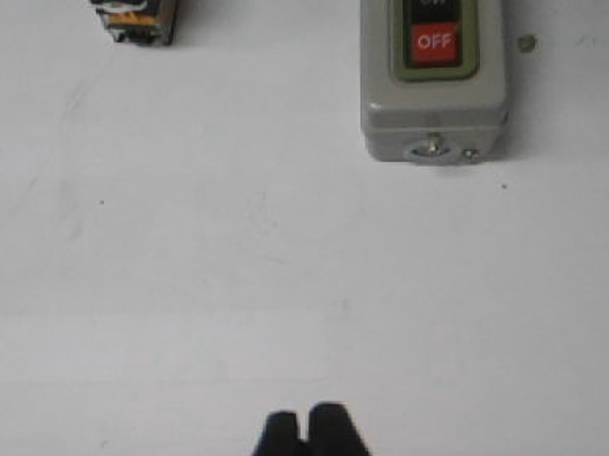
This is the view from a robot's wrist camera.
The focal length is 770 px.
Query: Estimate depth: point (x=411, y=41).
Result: 31.1 centimetres
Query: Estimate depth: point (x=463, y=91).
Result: 30.3 centimetres
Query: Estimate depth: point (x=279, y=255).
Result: 34.0 centimetres
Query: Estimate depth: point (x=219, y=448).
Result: 31.4 centimetres
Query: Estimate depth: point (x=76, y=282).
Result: 34.4 centimetres
